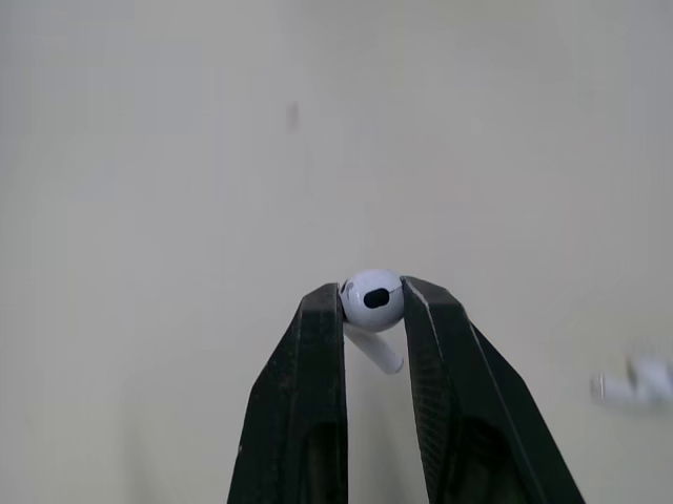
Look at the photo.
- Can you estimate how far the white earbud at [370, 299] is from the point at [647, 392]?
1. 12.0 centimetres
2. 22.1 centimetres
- 1
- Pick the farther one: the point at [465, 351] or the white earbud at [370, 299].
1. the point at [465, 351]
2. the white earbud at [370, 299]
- 2
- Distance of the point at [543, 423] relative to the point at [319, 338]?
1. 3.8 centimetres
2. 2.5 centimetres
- 1
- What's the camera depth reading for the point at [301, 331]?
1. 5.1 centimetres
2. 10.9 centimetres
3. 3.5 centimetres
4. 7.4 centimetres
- 4
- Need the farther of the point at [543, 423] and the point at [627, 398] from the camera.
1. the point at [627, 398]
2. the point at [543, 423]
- 1
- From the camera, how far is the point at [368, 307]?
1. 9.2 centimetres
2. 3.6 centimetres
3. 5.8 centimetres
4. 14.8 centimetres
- 1
